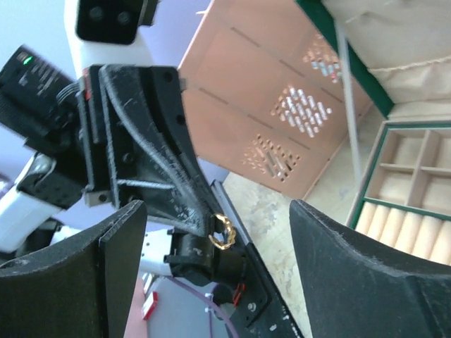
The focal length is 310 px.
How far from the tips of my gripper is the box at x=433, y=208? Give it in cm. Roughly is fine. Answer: 24
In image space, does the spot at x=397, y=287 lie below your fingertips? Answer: yes
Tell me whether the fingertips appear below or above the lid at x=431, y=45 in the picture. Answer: below
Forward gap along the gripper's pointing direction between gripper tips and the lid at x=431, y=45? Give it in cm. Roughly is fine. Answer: 16
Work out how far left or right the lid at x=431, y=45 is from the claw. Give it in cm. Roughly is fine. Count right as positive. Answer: 18
